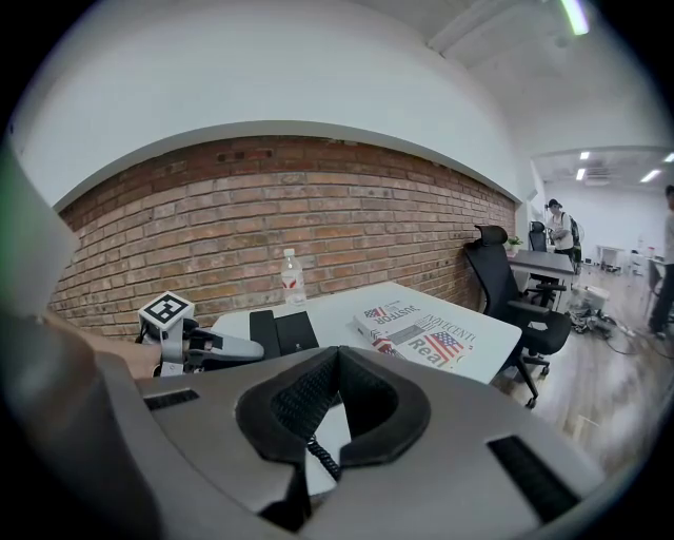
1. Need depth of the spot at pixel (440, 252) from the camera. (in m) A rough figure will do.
0.95 m or so.
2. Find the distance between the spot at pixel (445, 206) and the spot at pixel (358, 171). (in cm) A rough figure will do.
Best guess: 67 cm.
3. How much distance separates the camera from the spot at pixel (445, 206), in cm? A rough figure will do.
Looks like 92 cm.
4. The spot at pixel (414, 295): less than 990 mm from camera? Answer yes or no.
Yes
